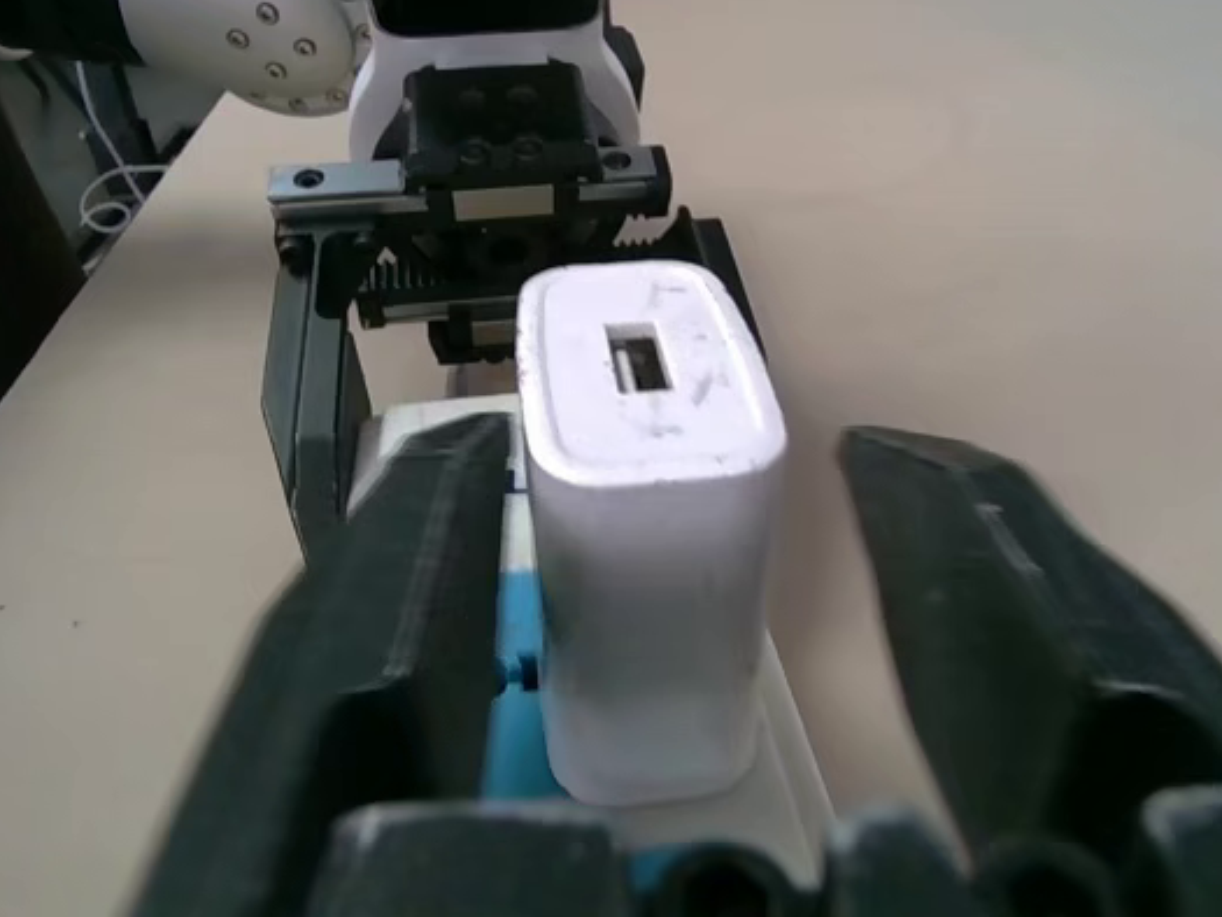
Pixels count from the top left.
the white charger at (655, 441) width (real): 2 cm
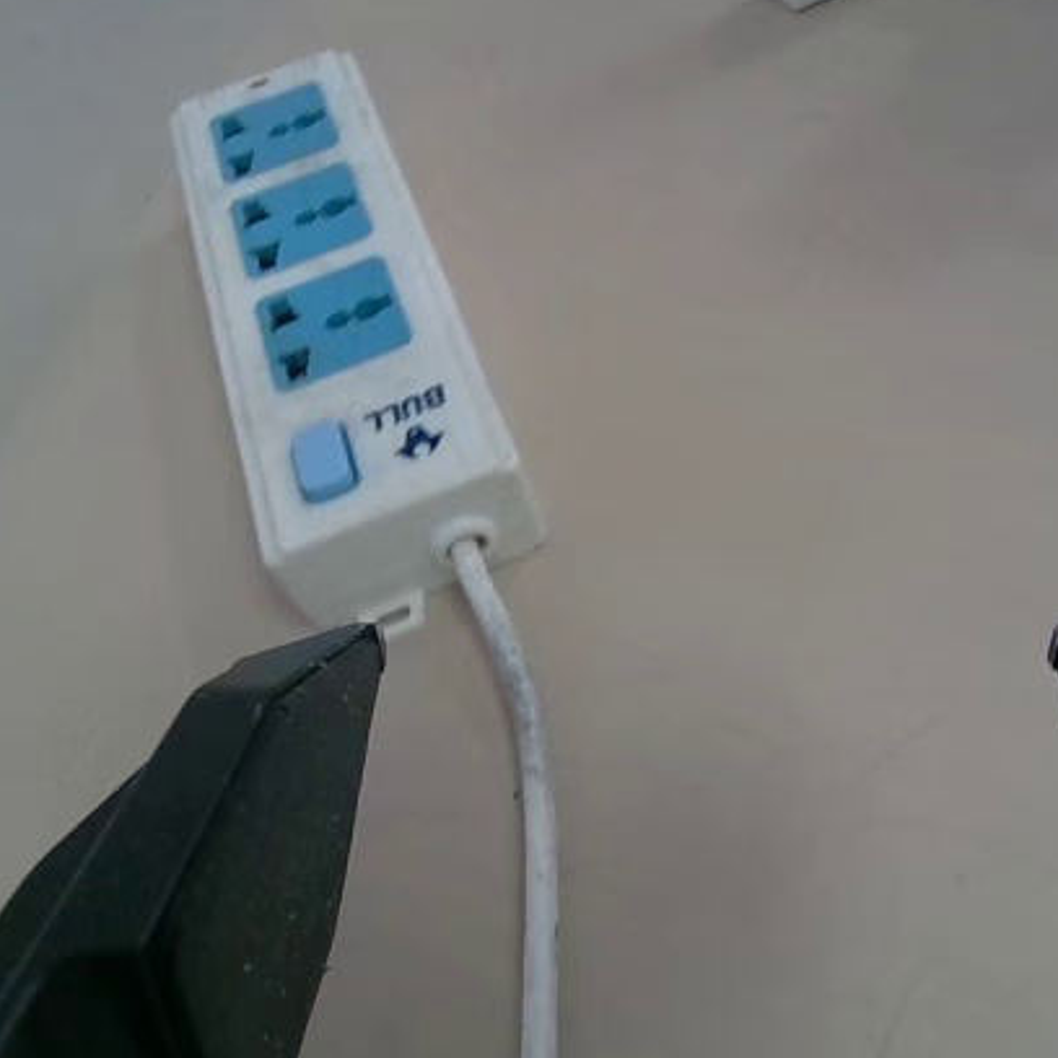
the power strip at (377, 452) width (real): 5 cm
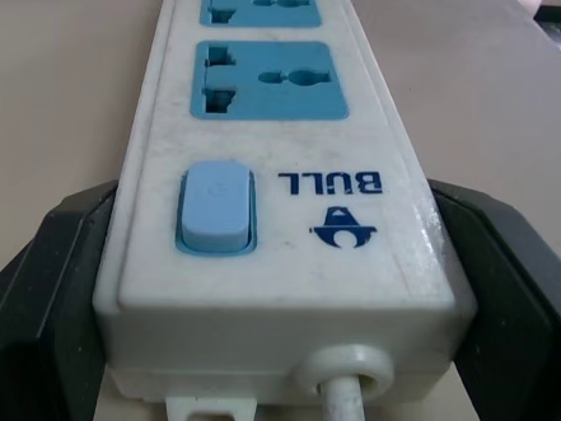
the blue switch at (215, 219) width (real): 1 cm
